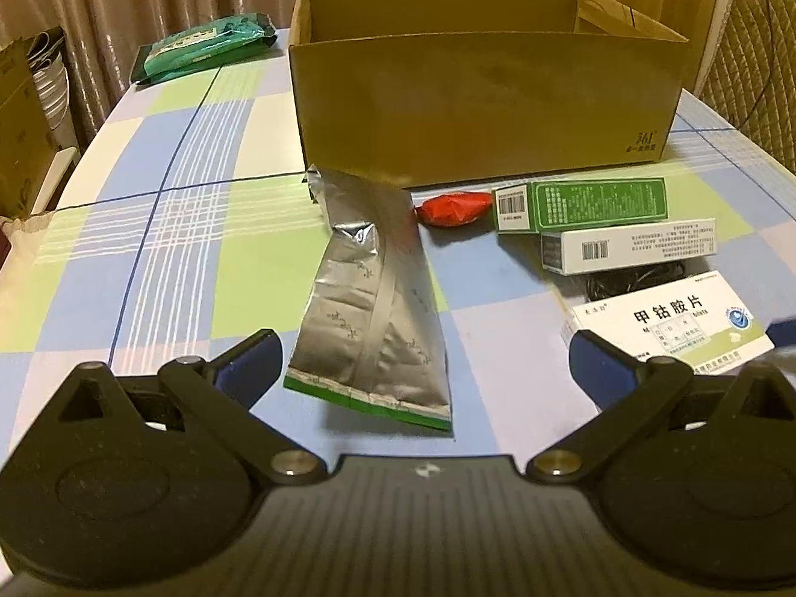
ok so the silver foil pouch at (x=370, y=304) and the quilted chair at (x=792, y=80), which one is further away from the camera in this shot the quilted chair
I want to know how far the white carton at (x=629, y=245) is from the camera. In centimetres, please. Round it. 26 cm
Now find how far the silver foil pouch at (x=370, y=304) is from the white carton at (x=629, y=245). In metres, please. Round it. 0.16 m
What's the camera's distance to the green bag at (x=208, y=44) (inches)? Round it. 20 in
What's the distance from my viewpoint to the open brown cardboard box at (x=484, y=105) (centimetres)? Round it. 31 cm
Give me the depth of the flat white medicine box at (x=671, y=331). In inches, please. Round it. 9 in
